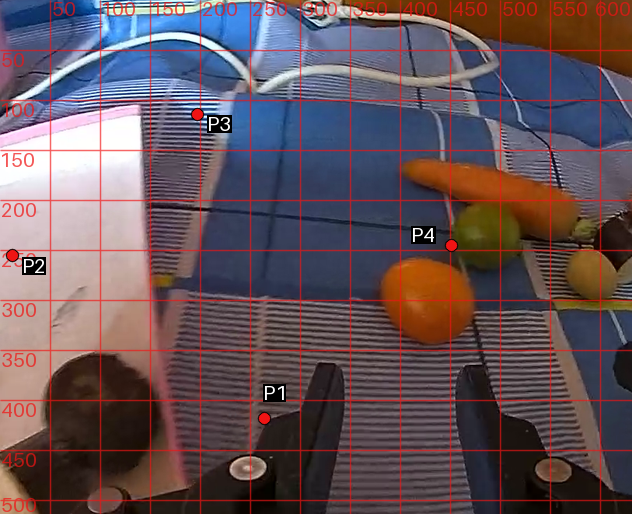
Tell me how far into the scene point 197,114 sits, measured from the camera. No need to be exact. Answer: 28cm
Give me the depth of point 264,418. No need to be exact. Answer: 17cm
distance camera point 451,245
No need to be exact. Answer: 24cm
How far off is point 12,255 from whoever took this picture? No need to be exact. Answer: 21cm
